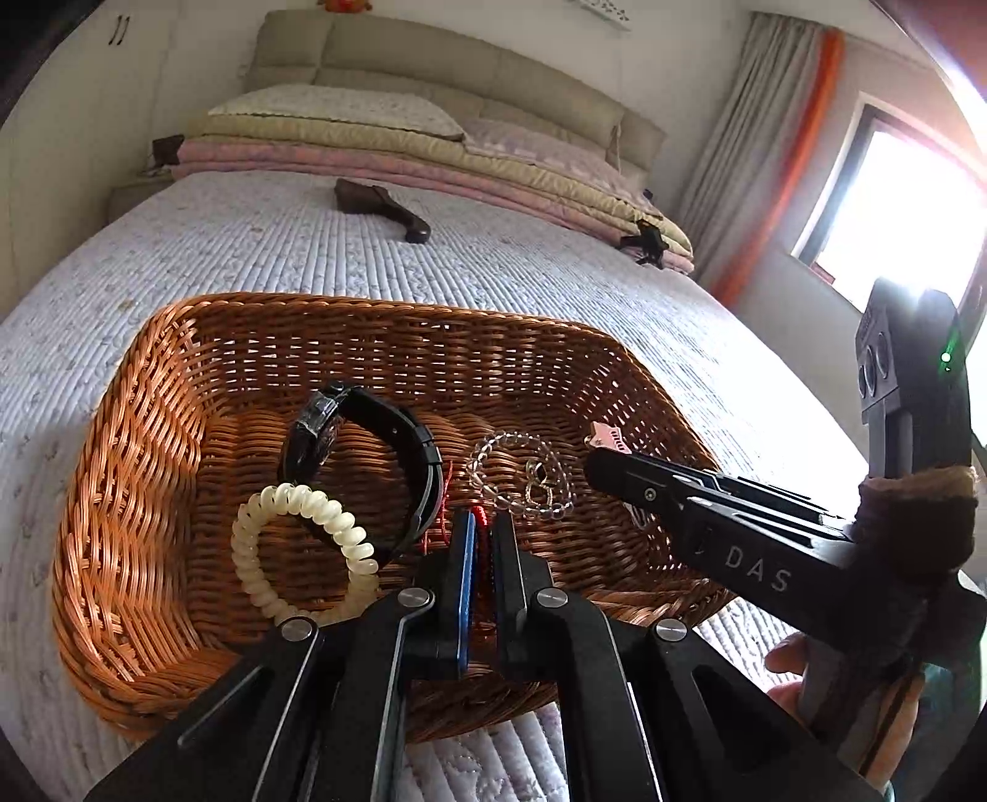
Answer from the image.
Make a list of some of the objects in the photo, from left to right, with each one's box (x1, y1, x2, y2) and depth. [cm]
brown wicker basket: [53, 293, 730, 740]; 16.1 cm
cream spiral hair tie: [231, 483, 379, 626]; 10.8 cm
black wristwatch: [279, 381, 443, 566]; 12.1 cm
clear bead bracelet: [466, 431, 574, 520]; 19.4 cm

